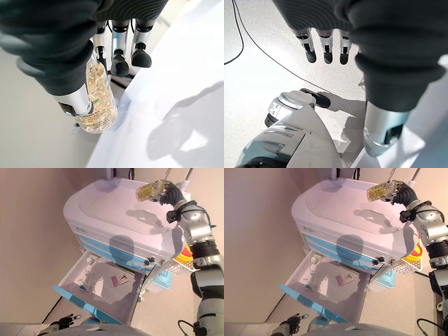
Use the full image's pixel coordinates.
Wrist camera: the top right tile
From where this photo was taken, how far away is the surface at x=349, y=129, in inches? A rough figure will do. 27
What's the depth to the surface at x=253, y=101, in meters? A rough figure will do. 0.58
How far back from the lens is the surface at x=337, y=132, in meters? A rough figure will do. 0.67
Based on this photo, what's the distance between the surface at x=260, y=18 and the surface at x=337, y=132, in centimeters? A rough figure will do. 75
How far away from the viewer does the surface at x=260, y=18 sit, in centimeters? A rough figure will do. 55
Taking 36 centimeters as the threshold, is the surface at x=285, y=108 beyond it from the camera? No.
